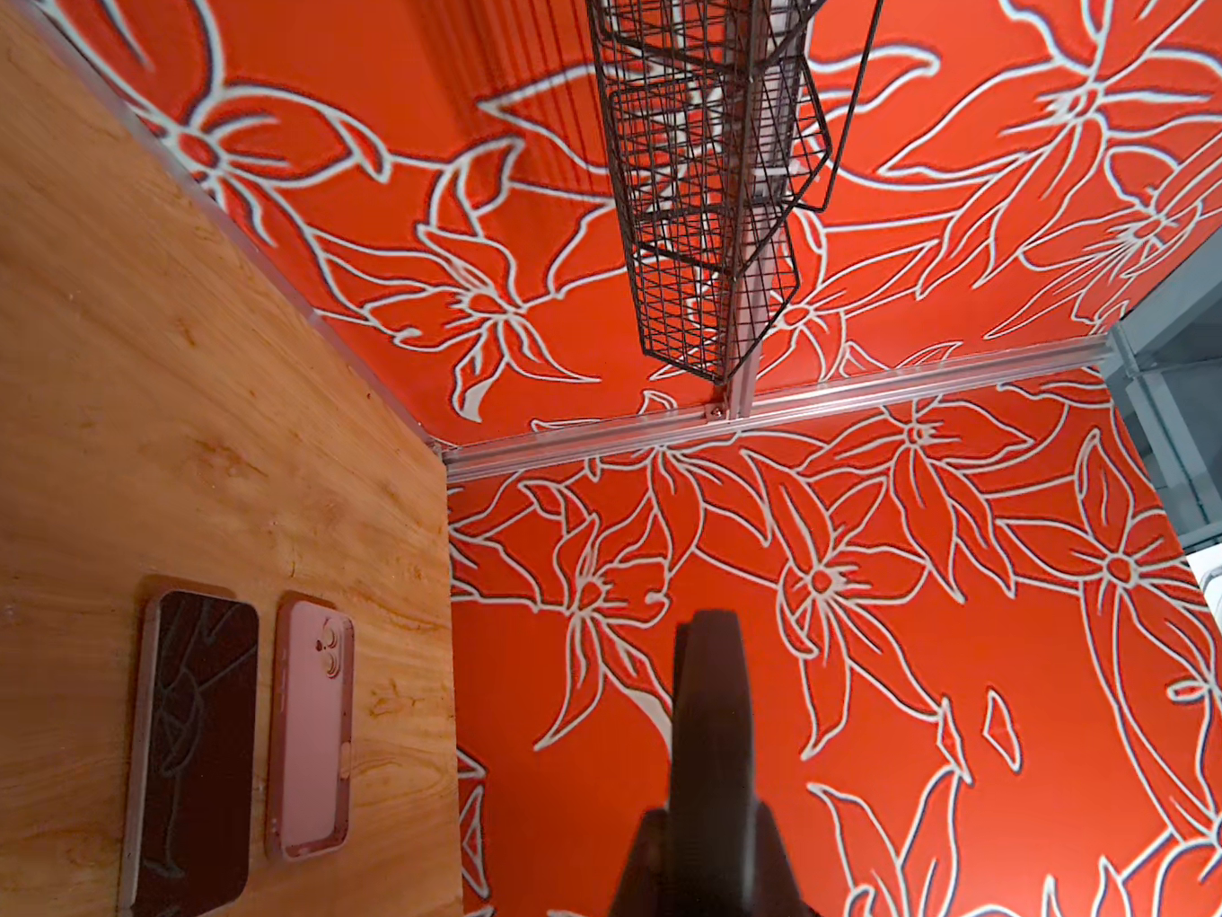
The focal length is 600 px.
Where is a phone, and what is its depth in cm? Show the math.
Pixel: (190, 762)
Edge pixels: (131, 762), (253, 773)
Size in the image = sqrt((253 - 131)^2 + (773 - 762)^2) = 122 px
Actual size: about 6.5 cm
Distance = focal length * actual size / size in the image = 600 * 6.5 / 122 = 32.0 cm
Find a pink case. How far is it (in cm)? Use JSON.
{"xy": [316, 631], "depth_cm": 42.5}
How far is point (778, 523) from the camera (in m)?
0.816
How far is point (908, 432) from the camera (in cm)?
85.6
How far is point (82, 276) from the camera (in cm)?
29.4
